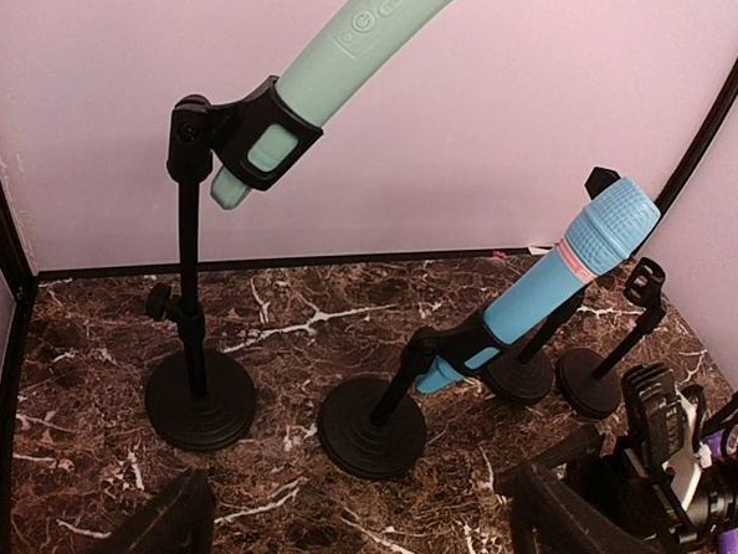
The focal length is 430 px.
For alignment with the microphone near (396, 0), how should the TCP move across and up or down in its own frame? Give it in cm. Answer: It's 1.6 cm to the right and 12.7 cm up.
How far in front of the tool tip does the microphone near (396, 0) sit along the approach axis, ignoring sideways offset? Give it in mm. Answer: It's 124 mm.
